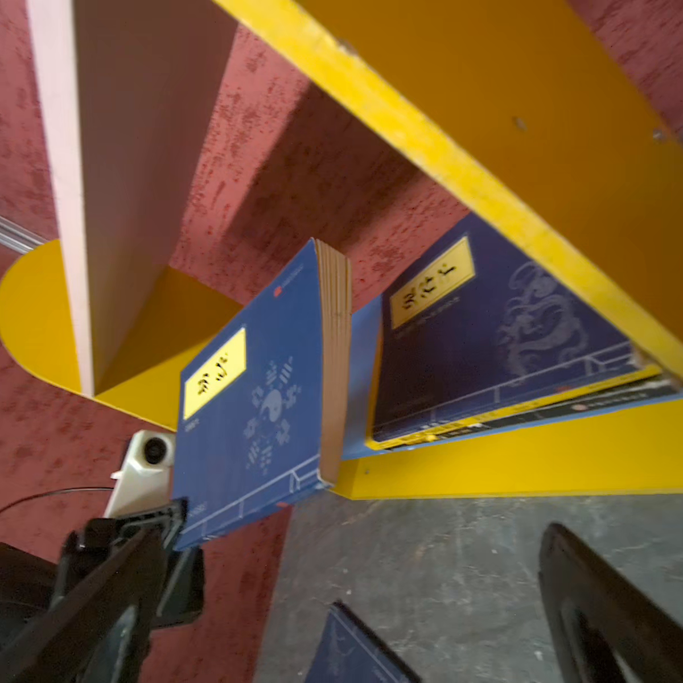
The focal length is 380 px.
To get the outermost navy book @ (494, 345) farther from the gripper, should someone slide it left or right in the camera image?
Right
Starting from the centre of the picture, which direction leads away from the yellow label @ (449, 271), right or left?
Left
